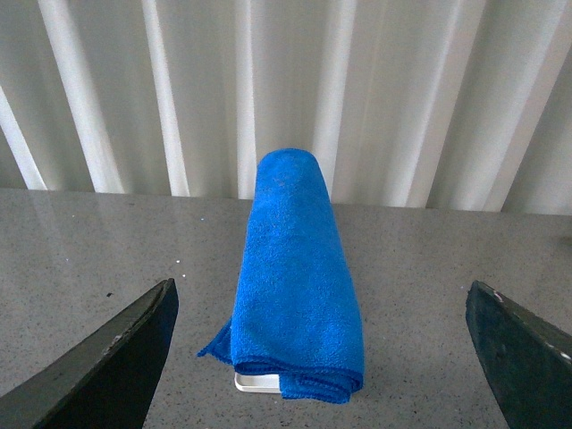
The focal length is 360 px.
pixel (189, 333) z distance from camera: 43.1cm
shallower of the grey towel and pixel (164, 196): can't see any grey towel
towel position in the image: (295, 269)
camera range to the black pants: black pants not visible
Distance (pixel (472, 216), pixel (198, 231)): 53.9cm
